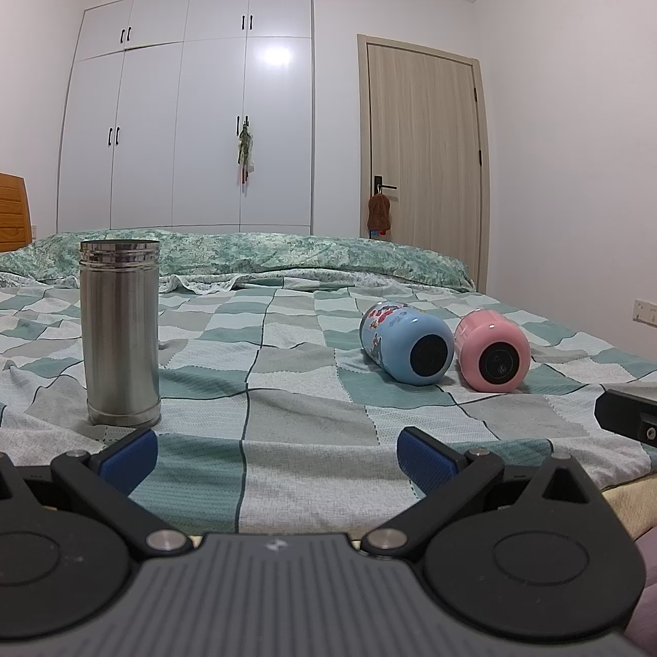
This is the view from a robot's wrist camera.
Give a pixel on the steel cup, and its distance along the optical axis in centimeters.
(120, 333), 26.1 centimetres

Give a pixel on a door, and its distance along the optical axis in centimeters.
(423, 156), 213.8 centimetres

At which pixel can you see the folded green quilt, and how far away, in centimeters?
(280, 257), 111.5 centimetres

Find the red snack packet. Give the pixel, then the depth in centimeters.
no red snack packet visible

Say the depth of the pink cup. Measure in centimeters.
34.0 centimetres

